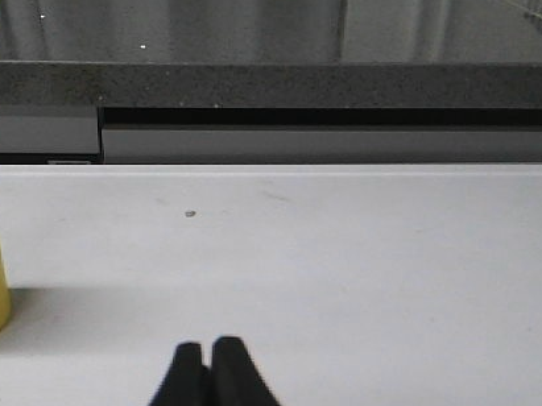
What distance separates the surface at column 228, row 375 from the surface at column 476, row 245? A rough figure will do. 42 centimetres.
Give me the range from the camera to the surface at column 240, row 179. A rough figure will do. 57 centimetres.
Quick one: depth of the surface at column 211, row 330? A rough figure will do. 39 centimetres.
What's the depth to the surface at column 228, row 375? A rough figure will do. 10 centimetres.
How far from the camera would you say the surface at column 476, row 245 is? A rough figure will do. 49 centimetres.
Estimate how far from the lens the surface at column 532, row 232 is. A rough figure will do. 51 centimetres.
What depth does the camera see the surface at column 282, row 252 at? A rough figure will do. 47 centimetres.
